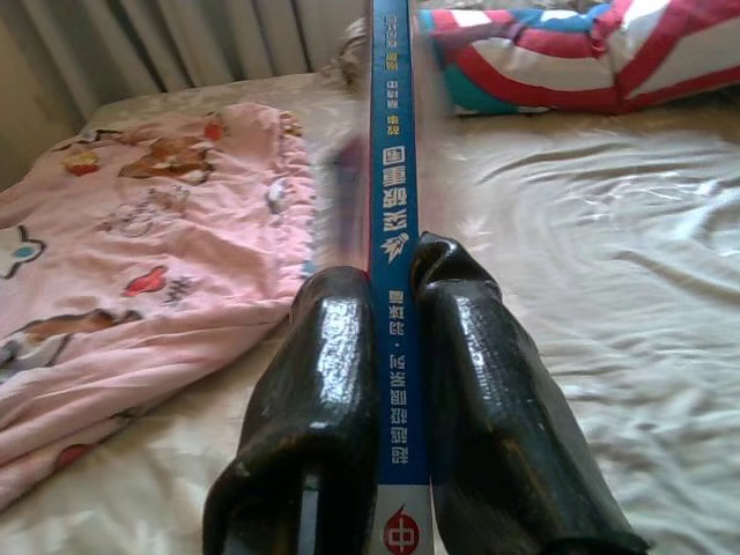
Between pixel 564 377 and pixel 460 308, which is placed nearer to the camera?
pixel 460 308

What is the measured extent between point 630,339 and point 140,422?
0.535 meters

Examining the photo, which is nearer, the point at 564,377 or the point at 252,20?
the point at 564,377

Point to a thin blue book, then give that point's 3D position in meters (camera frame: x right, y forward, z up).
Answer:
(393, 197), at (0.006, 0.097, 0.016)

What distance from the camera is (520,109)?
935 millimetres

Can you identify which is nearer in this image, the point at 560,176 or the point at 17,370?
the point at 17,370

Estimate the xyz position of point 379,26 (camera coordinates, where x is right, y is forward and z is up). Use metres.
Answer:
(0.004, 0.122, 0.066)

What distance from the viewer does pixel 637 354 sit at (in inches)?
19.27

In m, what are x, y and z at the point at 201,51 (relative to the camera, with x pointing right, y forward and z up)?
(-0.467, 1.307, 0.633)

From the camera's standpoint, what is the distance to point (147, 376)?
1.586 ft

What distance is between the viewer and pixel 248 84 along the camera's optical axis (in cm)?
132.0

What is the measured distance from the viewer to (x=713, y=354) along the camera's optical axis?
476 millimetres

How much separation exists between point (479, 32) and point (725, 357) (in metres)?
0.719

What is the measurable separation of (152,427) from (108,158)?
2.381 ft

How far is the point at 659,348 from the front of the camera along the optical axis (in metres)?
0.490

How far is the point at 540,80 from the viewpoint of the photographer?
2.902 feet

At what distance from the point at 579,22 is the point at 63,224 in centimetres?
101.0

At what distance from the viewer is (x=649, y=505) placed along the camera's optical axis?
0.375 meters
